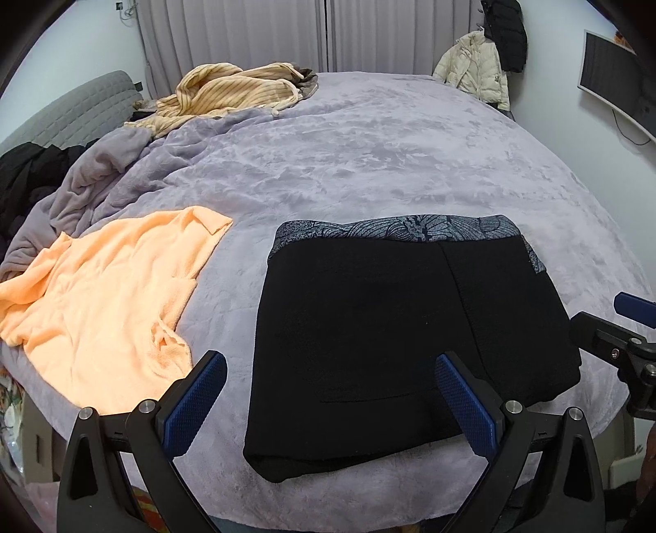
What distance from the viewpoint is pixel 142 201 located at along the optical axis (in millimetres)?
410

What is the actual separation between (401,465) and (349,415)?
3.09 inches

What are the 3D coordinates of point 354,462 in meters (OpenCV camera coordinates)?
(0.018, 0.134, 0.149)

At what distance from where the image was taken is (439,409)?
0.135 meters

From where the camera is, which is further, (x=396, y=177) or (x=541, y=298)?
(x=396, y=177)

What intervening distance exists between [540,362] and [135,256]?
49.8cm

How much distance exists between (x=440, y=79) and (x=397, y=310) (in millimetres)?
2117

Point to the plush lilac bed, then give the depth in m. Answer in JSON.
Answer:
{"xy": [369, 143], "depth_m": 0.441}

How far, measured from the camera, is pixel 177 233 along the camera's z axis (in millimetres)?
329

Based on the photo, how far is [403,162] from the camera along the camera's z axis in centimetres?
40.0

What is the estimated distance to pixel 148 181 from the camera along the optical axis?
17.02 inches

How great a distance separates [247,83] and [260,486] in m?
0.995

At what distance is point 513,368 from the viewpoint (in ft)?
0.469

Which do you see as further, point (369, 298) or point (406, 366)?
point (369, 298)

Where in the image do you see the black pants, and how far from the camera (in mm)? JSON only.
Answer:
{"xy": [369, 328], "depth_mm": 171}

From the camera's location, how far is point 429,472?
0.147 meters

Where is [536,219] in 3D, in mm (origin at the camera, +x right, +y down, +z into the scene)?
(335, -97, 302)

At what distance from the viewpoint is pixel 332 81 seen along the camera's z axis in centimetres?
92.0

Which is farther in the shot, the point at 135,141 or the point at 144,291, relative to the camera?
the point at 135,141
